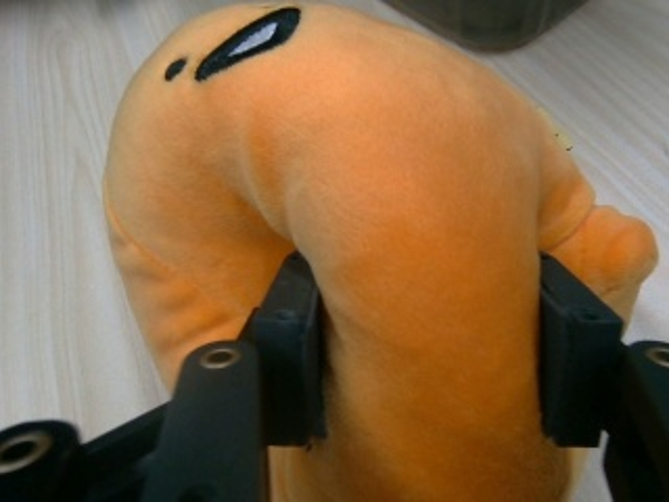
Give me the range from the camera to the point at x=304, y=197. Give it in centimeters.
7.8 cm.
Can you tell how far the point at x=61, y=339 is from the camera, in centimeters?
19.2 cm.
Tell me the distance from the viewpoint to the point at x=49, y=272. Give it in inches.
8.2 in.
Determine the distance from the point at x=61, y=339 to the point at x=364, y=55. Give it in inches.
6.9 in.
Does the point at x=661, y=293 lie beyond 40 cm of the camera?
No.
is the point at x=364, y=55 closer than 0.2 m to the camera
Yes.
